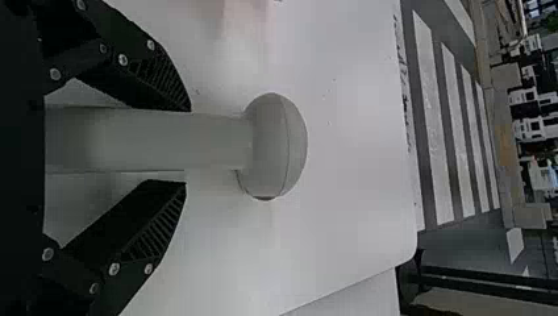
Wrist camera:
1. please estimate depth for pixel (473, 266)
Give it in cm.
336 centimetres.
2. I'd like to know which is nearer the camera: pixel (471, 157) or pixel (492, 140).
Pixel (471, 157).
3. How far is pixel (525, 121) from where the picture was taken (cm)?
713 centimetres.
